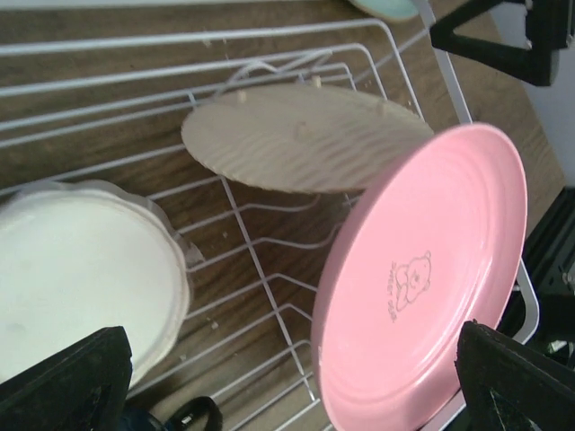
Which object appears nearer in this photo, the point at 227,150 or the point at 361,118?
the point at 227,150

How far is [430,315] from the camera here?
0.823 ft

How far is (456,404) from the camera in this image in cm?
24.8

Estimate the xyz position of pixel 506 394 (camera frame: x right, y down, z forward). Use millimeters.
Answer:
(46, 38, 75)

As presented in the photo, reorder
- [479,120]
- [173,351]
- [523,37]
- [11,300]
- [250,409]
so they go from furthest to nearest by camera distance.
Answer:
[523,37] → [479,120] → [250,409] → [173,351] → [11,300]

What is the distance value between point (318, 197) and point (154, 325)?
0.635 feet

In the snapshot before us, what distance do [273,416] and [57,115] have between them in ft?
0.947

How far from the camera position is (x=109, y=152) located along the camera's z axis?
0.264 metres

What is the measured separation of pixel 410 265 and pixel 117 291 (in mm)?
176

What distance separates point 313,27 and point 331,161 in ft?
0.809

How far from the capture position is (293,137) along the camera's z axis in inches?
8.27

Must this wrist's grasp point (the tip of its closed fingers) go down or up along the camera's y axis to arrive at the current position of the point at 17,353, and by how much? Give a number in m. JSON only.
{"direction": "down", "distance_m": 0.033}

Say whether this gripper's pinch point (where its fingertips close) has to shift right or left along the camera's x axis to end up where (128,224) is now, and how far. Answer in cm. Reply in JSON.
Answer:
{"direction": "left", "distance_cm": 9.5}

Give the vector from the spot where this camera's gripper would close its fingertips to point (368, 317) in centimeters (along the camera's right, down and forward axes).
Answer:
(4.5, 2.3, 10.9)

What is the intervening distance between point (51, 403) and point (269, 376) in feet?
0.832

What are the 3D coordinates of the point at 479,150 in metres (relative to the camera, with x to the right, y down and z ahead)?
(0.111, -0.040, 0.206)

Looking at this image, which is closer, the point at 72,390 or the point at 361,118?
the point at 72,390

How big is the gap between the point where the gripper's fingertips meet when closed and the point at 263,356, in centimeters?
22.1

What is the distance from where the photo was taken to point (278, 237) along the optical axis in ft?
1.058

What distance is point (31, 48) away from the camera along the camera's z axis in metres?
0.244

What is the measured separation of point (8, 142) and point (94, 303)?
5.26 inches

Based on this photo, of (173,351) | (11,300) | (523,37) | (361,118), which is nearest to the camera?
(11,300)

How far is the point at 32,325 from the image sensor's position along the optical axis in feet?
0.588

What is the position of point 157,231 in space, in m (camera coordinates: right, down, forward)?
(-0.080, 0.008, 0.210)

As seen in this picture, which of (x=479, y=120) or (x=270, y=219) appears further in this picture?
(x=479, y=120)

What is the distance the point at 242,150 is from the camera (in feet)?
0.679

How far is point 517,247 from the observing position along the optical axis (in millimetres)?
260
